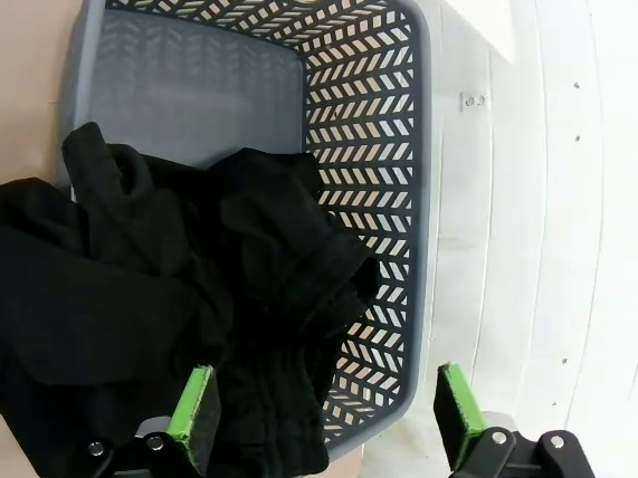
1. Measure point (140, 326) to the grey basket seen at (375, 142), straight line. [cm] No need to be exact.
About 22 cm
2. Is it the large black garment seen at (164, 322) or the grey basket seen at (375, 142) that's farther from the camera?
The grey basket
3. hey which is further back, point (597, 324) or point (193, 380)
Point (597, 324)
4. Guess how far point (140, 326) is from the lens. [cm] No need to be exact.
About 13 cm
5. How far away from the viewer does point (621, 41) sit in cm? No need to be exact.
About 92 cm
6. Compute the depth of point (606, 239) in camera coordinates. [cm] No need to be exact.
About 103 cm
7. Identify whichever of point (568, 223) and point (265, 111) lies farther from the camera.
Point (568, 223)
